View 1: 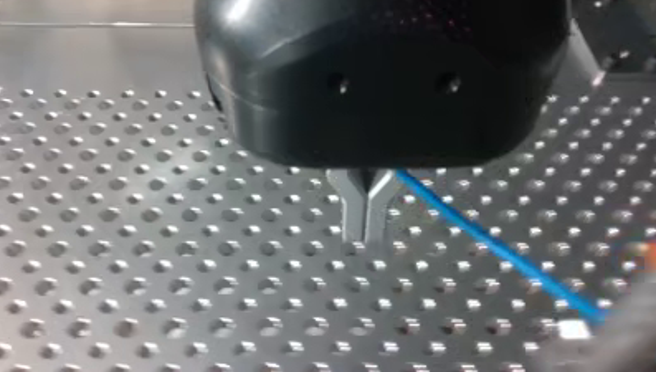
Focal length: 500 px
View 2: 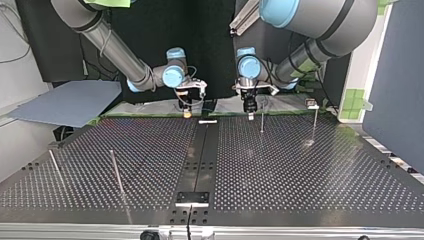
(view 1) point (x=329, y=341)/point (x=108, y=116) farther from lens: point (x=108, y=116)
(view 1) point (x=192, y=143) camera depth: 28.4cm
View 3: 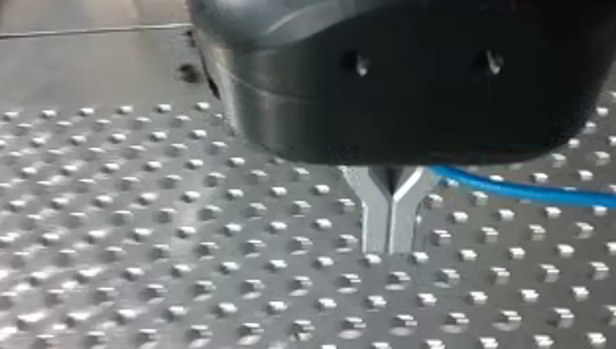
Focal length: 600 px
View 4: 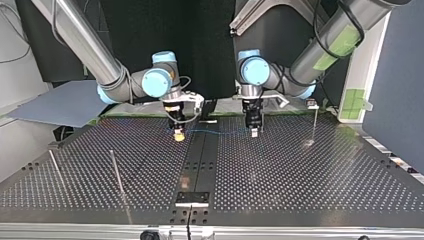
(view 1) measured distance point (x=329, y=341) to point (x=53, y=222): 14.8cm
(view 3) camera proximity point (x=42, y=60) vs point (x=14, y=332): point (x=14, y=332)
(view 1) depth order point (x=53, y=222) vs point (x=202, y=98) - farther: point (x=202, y=98)
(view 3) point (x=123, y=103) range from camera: 32.4cm
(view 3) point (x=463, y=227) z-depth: 25.4cm
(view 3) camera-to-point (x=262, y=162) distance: 28.8cm
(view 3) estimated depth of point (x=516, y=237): 24.8cm
